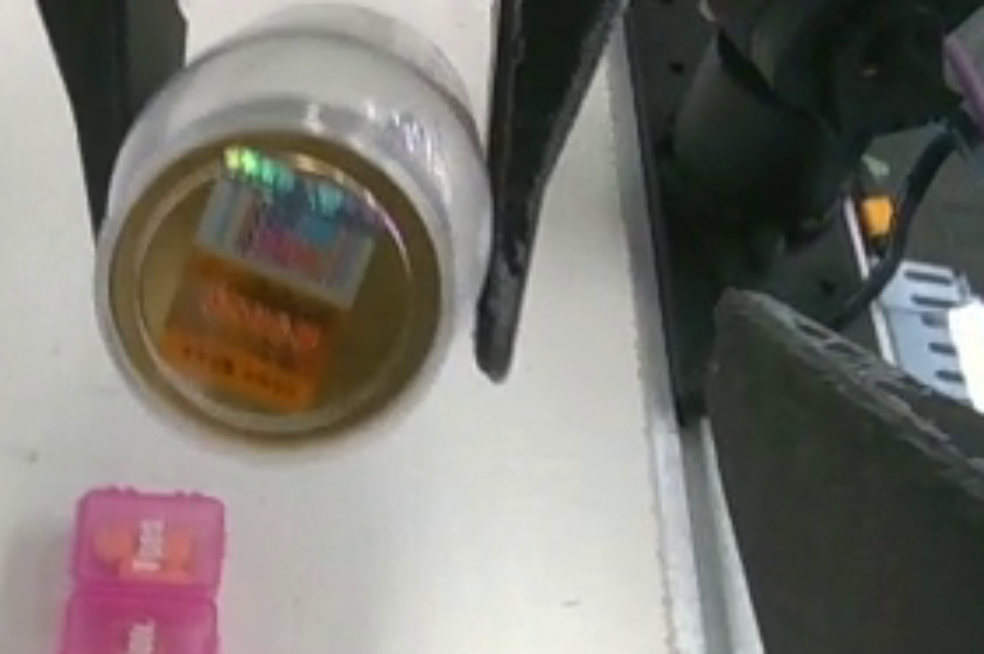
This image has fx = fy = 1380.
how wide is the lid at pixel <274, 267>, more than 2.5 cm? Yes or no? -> yes
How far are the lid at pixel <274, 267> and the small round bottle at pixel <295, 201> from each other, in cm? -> 0.8 cm
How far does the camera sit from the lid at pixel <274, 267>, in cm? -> 15.0 cm
